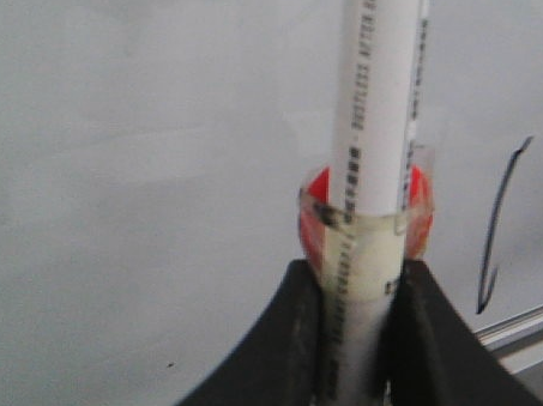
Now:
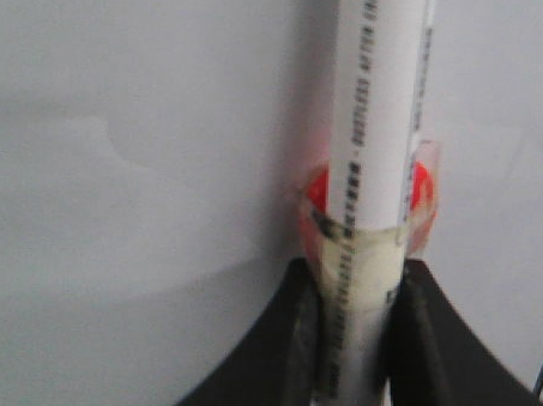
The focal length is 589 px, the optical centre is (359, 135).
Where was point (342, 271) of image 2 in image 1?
moved
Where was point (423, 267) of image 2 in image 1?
on the gripper
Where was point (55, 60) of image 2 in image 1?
[254, 150]
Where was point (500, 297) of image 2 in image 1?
[451, 227]
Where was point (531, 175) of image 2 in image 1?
[459, 161]
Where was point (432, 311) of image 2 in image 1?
on the gripper
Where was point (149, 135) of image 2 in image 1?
[288, 174]
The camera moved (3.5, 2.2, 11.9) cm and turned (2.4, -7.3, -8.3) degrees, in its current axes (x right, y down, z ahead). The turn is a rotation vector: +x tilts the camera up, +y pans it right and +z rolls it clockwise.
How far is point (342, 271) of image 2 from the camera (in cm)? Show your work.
Match in image 1: it moved, so can't triangulate
Estimated depth ≈ 10.4 cm
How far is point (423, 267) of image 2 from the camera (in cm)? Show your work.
Match in image 1: it moves with the camera, so can't triangulate
Estimated depth ≈ 11.0 cm
